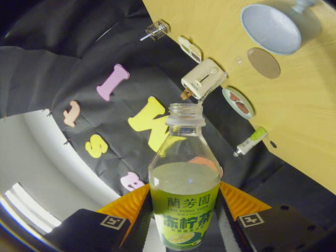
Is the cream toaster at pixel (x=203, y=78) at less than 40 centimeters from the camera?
no
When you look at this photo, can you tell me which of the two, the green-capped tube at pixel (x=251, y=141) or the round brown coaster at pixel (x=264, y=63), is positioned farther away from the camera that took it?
the green-capped tube
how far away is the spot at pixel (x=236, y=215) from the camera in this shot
roughly 6.6 centimeters
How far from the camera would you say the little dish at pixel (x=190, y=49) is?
roughly 62.6 centimeters
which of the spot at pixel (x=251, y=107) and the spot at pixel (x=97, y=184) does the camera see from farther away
the spot at pixel (x=97, y=184)
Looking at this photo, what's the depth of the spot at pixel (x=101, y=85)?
roughly 96.8 centimeters
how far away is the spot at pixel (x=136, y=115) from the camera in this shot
roughly 98.1 centimeters
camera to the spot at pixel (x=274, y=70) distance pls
roughly 26.9 centimeters
